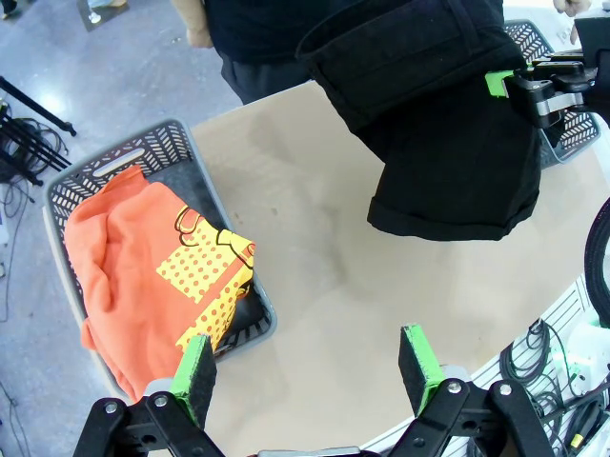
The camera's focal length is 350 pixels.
Q: Distance from point (137, 88) to point (22, 359)?
[1] 74.2 cm
[2] 143.7 cm
A: [2] 143.7 cm
Q: I want the one farther from the camera, point (22, 359) or point (249, 193).
[1] point (22, 359)
[2] point (249, 193)
A: [1] point (22, 359)
Q: Looking at this photo, what's the depth of point (298, 387)?
[1] 217.9 cm
[2] 132.5 cm
[3] 80.6 cm
[4] 49.0 cm
A: [4] 49.0 cm
Q: How far is it from point (389, 79) over to point (270, 125)?
[1] 30.0 cm
[2] 78.5 cm
[3] 18.6 cm
[4] 48.6 cm
A: [1] 30.0 cm
